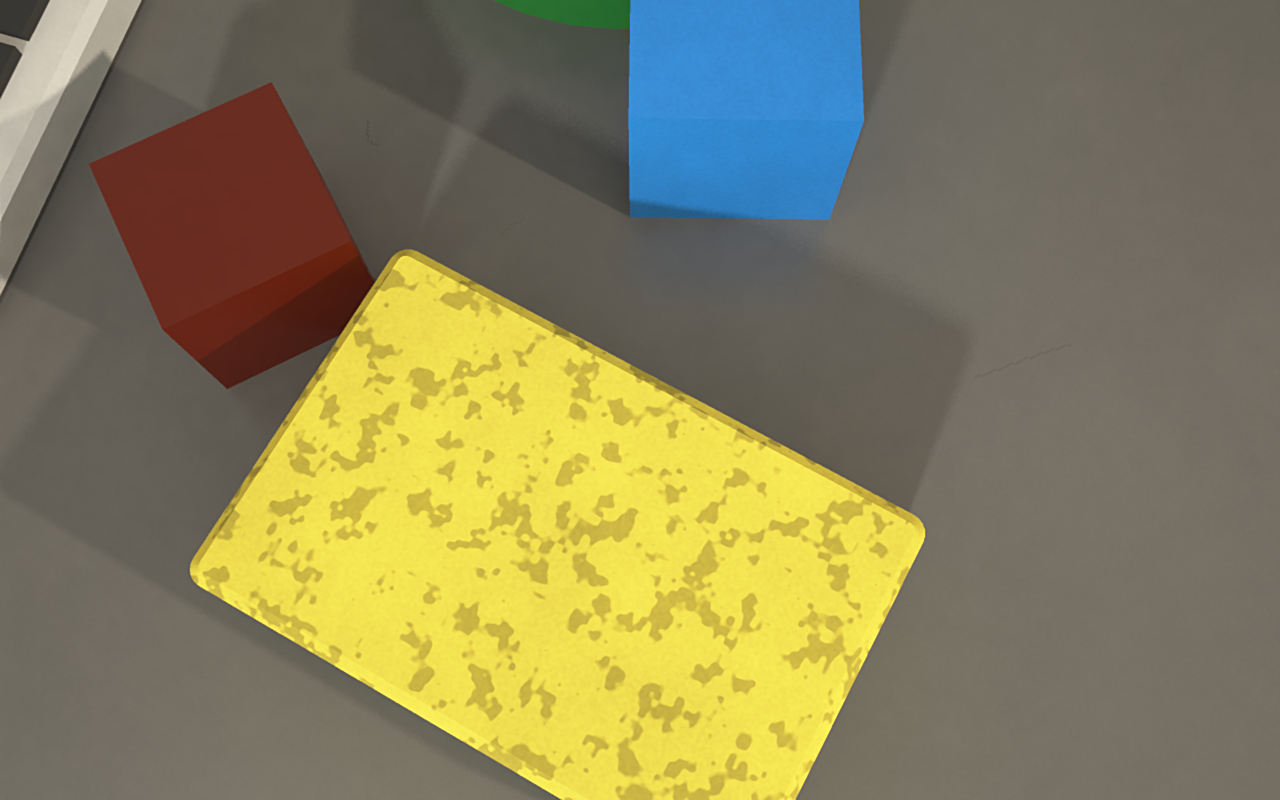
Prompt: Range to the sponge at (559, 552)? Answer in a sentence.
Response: Seen from the camera, the sponge at (559, 552) lies at a depth of 20 cm.

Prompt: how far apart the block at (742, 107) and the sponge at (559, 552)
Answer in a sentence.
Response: The 3D distance between the block at (742, 107) and the sponge at (559, 552) comes to 8 cm.

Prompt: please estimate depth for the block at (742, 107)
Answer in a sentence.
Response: The distance between the lens and the block at (742, 107) is 21 cm.

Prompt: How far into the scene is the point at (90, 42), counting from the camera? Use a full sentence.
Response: The distance between the camera and the point at (90, 42) comes out to 25 cm.

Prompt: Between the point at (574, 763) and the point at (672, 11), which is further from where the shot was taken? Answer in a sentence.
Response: Between the point at (672, 11) and the point at (574, 763), the more distant from the lens is the point at (672, 11).

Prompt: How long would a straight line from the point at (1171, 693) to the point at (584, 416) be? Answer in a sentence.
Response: The point at (1171, 693) and the point at (584, 416) sit about 12 cm from each other.

